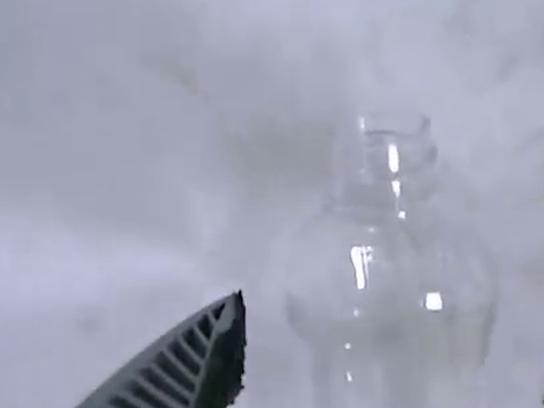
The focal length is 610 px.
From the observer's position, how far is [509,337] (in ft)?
0.480

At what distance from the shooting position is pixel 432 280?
140mm

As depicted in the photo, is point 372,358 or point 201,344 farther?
point 372,358

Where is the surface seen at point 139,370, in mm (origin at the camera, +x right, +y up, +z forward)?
(-22, -28, 101)

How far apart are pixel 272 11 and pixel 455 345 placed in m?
0.089

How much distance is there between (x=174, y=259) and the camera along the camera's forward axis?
0.140m

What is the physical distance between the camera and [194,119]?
129 millimetres

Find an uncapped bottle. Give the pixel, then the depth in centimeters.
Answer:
(397,299), 14.2 centimeters

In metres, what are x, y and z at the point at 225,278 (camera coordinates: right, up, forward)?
(-0.011, -0.017, 0.142)

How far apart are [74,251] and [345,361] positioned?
0.069 m

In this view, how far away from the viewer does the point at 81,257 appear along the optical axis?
5.53 inches

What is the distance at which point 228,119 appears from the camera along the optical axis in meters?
0.128

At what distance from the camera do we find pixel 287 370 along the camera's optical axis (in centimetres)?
15.0

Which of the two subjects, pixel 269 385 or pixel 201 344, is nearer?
pixel 201 344

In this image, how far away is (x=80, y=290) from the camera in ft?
0.470

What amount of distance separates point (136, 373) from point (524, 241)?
0.090m

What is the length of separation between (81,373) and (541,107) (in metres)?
0.124

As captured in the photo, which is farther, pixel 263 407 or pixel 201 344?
pixel 263 407
